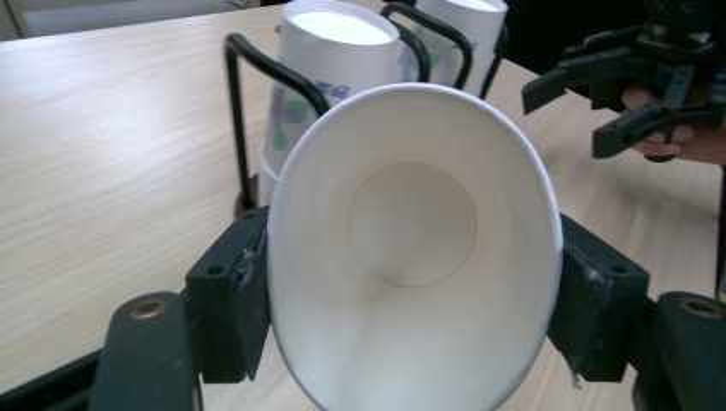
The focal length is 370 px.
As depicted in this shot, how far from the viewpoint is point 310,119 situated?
0.568 feet

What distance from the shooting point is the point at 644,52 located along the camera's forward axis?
0.896 feet

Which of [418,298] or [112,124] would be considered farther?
[112,124]

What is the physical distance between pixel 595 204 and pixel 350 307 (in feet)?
1.091

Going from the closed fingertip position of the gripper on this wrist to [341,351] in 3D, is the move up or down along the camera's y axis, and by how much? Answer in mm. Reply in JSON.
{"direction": "down", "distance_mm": 27}

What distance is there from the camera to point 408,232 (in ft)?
0.364

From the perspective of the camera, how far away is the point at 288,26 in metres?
0.159

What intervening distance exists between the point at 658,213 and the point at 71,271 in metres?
0.475

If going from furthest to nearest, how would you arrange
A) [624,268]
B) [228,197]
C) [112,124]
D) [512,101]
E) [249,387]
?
1. [512,101]
2. [112,124]
3. [228,197]
4. [249,387]
5. [624,268]

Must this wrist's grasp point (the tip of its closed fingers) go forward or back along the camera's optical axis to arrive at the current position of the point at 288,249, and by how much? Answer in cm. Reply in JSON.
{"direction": "back", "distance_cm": 2.6}

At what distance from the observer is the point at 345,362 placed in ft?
0.285

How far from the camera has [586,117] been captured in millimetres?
479

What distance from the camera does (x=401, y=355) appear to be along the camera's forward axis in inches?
3.59

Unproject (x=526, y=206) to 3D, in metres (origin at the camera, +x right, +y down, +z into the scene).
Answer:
(0.037, 0.000, 0.085)

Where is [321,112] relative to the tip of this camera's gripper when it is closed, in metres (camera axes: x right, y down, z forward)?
(-0.026, -0.044, 0.031)

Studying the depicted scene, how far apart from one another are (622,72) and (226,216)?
31.4 centimetres

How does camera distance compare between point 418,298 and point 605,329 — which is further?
point 418,298

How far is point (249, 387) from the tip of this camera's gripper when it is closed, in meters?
0.123

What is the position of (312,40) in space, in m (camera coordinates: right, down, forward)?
(-0.021, -0.069, 0.154)

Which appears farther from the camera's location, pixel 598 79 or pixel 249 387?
pixel 598 79

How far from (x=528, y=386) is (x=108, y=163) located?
30.9 centimetres

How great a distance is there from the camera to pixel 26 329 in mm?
178

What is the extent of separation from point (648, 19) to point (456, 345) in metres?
0.310

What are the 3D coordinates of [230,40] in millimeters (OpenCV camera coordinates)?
(-56, -70, 156)

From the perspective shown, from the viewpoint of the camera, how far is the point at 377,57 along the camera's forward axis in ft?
0.531

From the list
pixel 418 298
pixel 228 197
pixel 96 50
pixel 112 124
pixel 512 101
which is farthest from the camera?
pixel 512 101

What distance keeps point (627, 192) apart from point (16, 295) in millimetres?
485
